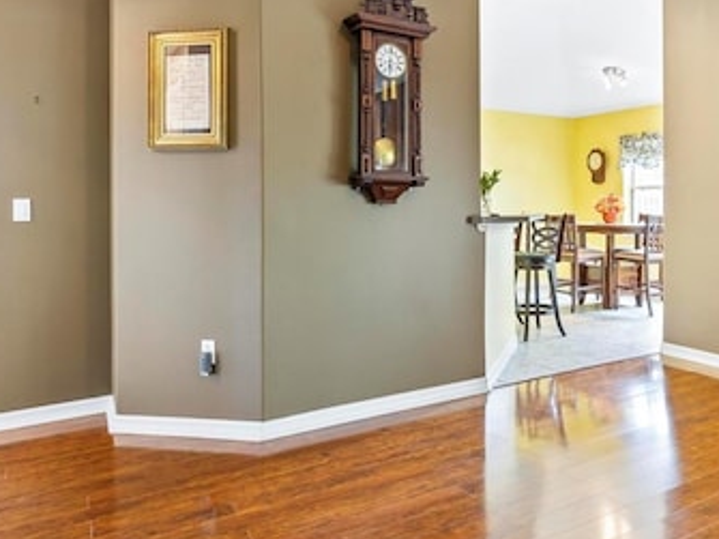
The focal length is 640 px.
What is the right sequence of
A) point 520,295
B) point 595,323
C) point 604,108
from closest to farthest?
point 595,323, point 520,295, point 604,108

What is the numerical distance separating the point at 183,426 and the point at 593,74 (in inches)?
237

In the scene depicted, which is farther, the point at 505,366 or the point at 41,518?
the point at 505,366

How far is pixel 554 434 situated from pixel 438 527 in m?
0.95

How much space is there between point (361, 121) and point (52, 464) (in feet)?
6.34

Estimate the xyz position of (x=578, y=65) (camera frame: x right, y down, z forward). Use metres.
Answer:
(2.49, -2.32, 6.75)

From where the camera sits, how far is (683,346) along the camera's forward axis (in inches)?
162

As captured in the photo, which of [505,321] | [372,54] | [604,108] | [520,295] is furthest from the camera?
[604,108]

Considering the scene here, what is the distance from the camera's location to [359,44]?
3.02 metres

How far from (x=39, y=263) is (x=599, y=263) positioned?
4959 mm

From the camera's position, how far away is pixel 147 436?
327cm

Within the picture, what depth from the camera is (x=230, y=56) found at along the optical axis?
3.00m

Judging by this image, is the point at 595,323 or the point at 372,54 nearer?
the point at 372,54

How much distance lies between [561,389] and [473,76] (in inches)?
72.8

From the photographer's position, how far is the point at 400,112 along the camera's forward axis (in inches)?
123

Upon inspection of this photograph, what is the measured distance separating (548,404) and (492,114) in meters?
6.62

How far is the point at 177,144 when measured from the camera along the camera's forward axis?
3.08m

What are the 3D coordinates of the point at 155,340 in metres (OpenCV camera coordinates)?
(-0.91, 0.31, 3.26)

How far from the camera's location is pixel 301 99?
120 inches

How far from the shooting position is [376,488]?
2543mm

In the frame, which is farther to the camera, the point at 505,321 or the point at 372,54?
the point at 505,321

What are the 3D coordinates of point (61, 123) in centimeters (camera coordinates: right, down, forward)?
(-145, -75, 348)

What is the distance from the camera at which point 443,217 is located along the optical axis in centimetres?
338
